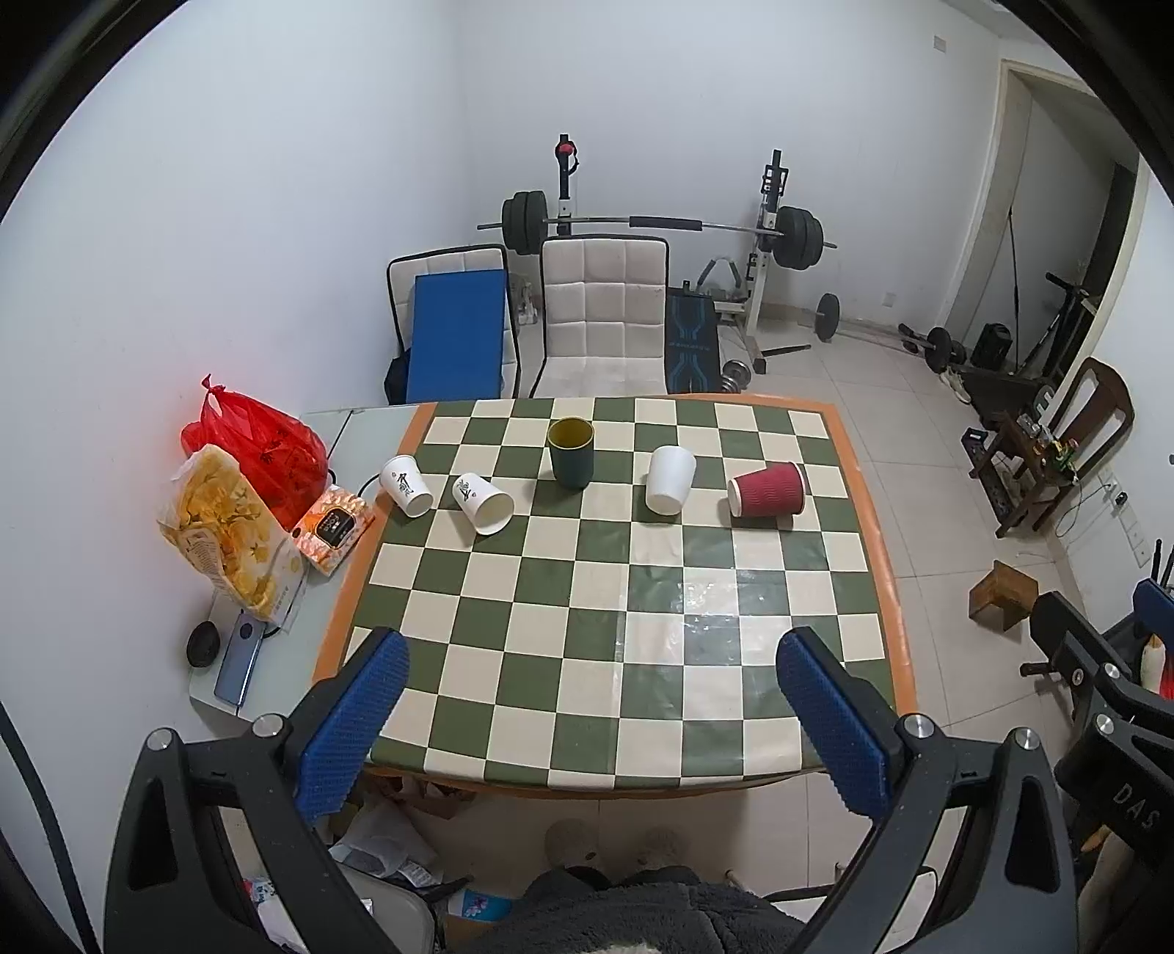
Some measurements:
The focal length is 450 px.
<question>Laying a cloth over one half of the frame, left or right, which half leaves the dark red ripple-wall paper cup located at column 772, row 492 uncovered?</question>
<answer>left</answer>
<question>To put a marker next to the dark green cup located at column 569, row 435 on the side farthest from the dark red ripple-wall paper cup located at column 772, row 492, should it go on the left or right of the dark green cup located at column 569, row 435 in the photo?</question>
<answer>left</answer>
